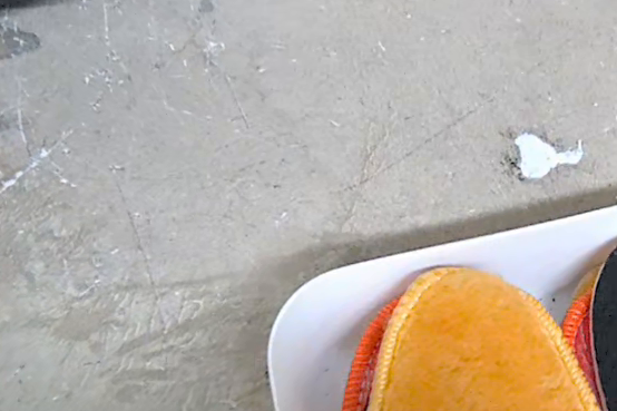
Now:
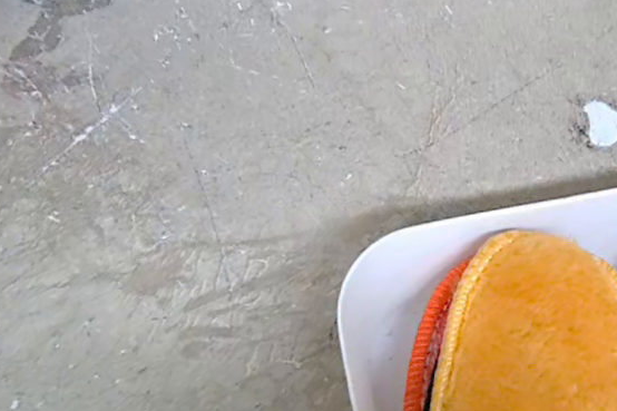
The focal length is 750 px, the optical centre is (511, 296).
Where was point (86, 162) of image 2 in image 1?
[16, 207]
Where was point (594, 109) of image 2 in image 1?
[525, 142]
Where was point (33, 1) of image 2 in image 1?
out of view
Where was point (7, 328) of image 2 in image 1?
out of view
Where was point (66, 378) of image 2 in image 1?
out of view
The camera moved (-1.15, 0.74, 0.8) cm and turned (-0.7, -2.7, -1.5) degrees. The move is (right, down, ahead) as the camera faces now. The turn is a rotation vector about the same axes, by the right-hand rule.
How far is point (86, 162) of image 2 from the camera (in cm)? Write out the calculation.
Same point in image 1: (16, 207)
Lens distortion: small, but non-square pixels can throw off triangulation
Estimated depth ≈ 26.7 cm
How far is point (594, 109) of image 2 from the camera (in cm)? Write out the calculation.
Same point in image 1: (525, 142)
Lens distortion: small, but non-square pixels can throw off triangulation
Estimated depth ≈ 30.9 cm
